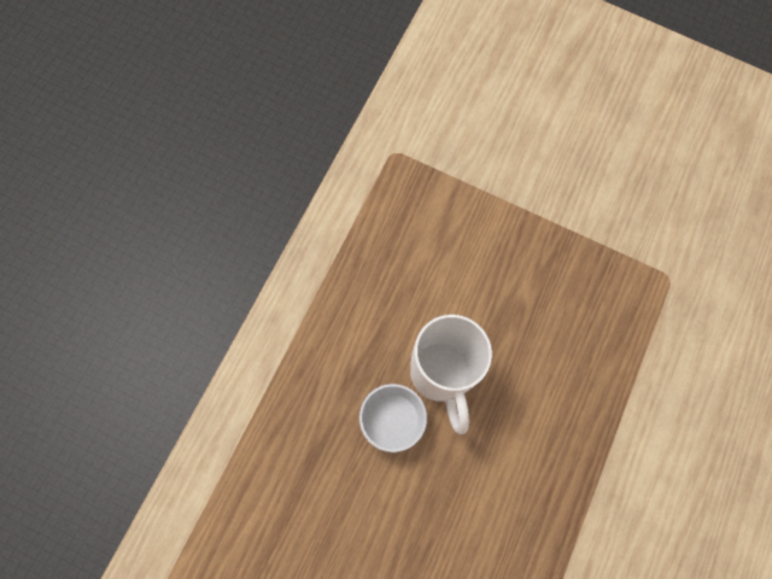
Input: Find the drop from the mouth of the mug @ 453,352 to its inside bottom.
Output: 9.7 centimeters.
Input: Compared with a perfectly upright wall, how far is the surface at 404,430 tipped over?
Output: 90 deg.
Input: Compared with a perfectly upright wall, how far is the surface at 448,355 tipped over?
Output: 89 deg.
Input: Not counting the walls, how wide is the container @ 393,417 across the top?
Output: 6.6 centimeters.
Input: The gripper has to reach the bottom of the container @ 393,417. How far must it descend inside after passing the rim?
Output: 3.1 centimeters.
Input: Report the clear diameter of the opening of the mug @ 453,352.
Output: 7.2 centimeters.
